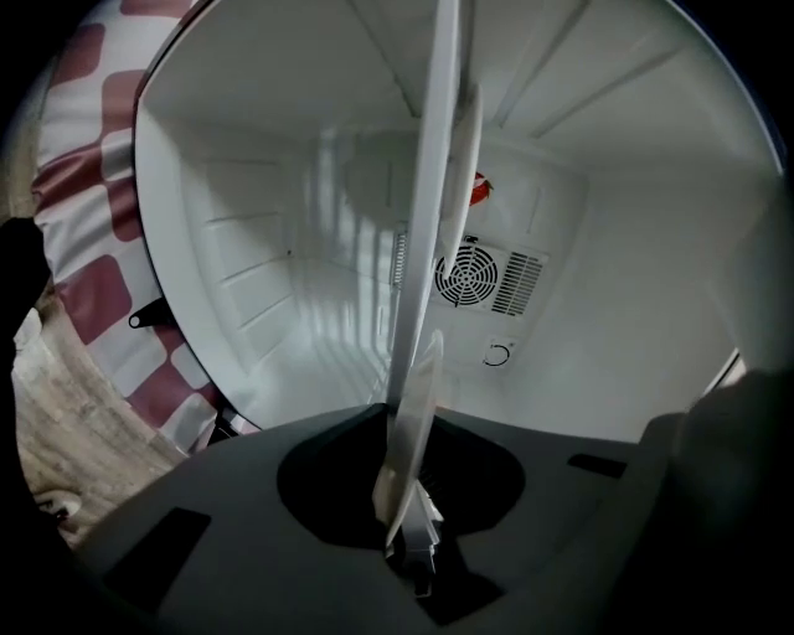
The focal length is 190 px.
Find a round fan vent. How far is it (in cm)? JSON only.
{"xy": [469, 283], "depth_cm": 23.3}
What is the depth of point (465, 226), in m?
0.204
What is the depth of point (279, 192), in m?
0.187
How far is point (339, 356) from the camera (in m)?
0.323
